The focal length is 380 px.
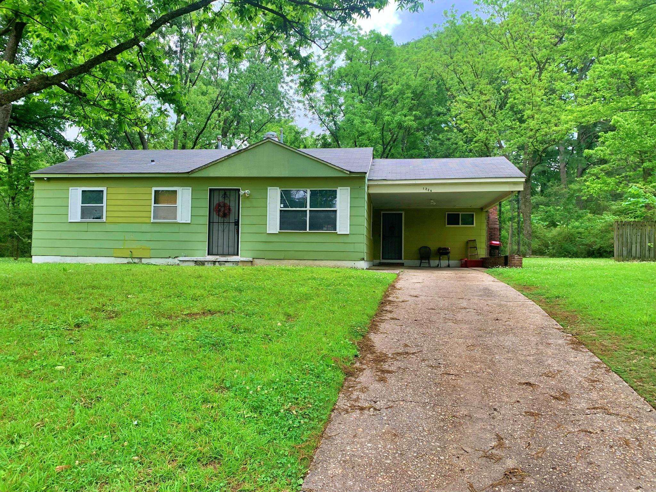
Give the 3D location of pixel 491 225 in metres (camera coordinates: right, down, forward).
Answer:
(7.25, -0.93, 16.78)

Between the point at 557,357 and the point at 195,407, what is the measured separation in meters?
3.29

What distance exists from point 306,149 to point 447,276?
607cm

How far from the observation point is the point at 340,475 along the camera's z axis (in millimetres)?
2006

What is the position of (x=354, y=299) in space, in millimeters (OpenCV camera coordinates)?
(407, 817, 5852)

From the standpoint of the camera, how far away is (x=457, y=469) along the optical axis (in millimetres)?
2047

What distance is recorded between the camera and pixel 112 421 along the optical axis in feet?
7.39

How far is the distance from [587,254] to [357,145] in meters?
14.1

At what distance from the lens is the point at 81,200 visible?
38.0 feet

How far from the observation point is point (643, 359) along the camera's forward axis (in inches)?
137

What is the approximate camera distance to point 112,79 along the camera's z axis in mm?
7285

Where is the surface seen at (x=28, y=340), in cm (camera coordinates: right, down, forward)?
(-270, 85, 342)

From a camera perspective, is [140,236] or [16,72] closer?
[16,72]

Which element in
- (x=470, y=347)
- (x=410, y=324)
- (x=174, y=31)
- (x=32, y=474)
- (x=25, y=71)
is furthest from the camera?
(x=174, y=31)

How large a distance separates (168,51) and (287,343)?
26.8m

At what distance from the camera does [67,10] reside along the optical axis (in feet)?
17.8

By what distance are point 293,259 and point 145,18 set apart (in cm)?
658

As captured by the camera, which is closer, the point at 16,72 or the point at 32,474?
the point at 32,474

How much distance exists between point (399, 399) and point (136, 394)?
6.14 feet

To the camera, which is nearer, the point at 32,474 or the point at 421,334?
the point at 32,474

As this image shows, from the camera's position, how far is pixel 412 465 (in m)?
2.08

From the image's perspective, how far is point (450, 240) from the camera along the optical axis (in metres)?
14.6

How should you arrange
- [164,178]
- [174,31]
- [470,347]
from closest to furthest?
[470,347] < [164,178] < [174,31]
